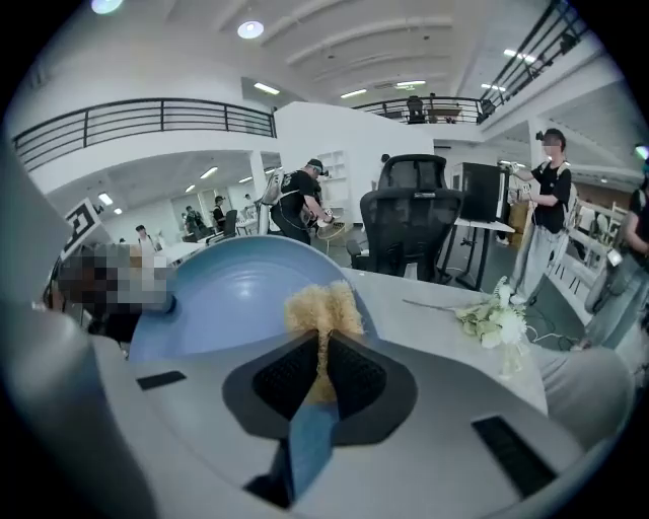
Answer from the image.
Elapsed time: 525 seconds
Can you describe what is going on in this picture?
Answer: A gripper holds a fuzzy tan item with a blue handle in front of a large blue plate on a white table. Behind it is a bright, open room with office chairs, desks and several people standing around. An upper level with dark railings runs along the top of the room.
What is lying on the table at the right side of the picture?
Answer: White flowers
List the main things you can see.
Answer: Gripper, tan brush-like item, blue plate, white flowers, table, office chairs, people, railings
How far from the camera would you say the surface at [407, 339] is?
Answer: 0.30 meters
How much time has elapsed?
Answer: The elapsed time is 525 seconds.
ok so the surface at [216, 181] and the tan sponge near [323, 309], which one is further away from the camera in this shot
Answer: the surface at [216, 181]
